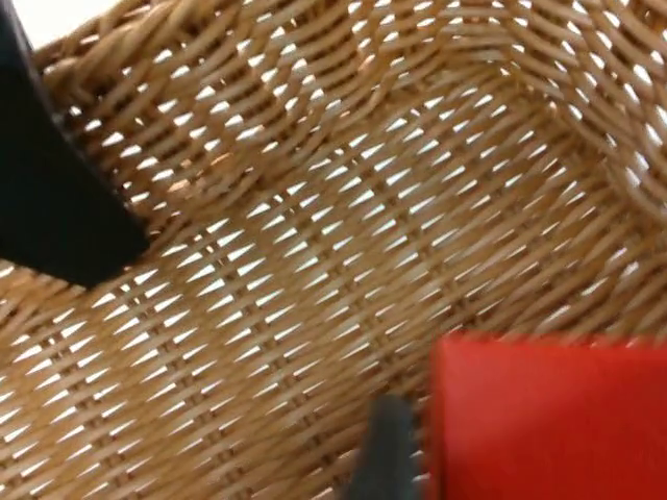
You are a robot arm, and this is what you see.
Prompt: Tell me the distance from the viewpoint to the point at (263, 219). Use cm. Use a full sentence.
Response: The point at (263, 219) sits 20.3 centimeters from the camera.

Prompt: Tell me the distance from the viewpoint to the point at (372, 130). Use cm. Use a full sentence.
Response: The point at (372, 130) sits 20.7 centimeters from the camera.

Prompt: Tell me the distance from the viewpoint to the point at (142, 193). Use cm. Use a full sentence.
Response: The point at (142, 193) sits 18.5 centimeters from the camera.

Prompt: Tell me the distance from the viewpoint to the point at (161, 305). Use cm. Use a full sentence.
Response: The point at (161, 305) sits 20.0 centimeters from the camera.

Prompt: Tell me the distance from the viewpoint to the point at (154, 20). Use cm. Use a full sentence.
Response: The point at (154, 20) sits 15.3 centimeters from the camera.

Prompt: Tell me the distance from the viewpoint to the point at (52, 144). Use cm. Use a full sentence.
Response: The point at (52, 144) sits 14.4 centimeters from the camera.

